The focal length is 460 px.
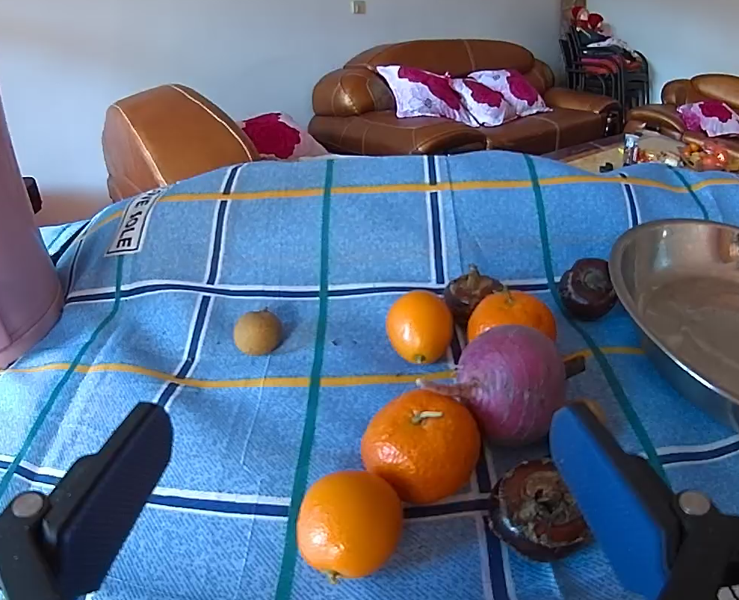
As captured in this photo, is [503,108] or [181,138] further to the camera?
[503,108]

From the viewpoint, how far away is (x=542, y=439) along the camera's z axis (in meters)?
0.193

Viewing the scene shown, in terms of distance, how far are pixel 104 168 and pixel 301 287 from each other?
7.277 ft

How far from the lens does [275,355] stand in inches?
10.30

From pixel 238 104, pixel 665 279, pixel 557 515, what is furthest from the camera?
pixel 238 104

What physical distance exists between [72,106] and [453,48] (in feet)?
7.757

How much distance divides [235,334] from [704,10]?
4423mm

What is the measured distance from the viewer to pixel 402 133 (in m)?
2.037

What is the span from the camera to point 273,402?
0.753ft

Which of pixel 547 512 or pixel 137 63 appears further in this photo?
pixel 137 63

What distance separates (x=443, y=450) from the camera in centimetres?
16.1

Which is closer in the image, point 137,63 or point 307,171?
point 307,171

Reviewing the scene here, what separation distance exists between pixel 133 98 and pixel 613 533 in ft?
5.061

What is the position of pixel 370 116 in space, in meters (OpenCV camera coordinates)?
(0.010, -0.957, 2.253)

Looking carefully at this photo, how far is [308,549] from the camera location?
0.138m

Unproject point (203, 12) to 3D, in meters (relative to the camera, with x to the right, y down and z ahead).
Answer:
(-0.863, -1.490, 1.925)

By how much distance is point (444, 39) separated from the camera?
9.421 ft

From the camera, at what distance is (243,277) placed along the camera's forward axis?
0.310 metres

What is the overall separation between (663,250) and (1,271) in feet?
1.574

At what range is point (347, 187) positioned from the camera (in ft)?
1.093

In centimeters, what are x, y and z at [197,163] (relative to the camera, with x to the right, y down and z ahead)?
(-44.4, -35.0, 108.5)

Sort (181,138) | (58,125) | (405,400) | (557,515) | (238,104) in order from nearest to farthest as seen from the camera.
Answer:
(557,515) < (405,400) < (181,138) < (58,125) < (238,104)

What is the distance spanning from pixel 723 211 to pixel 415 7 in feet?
9.911
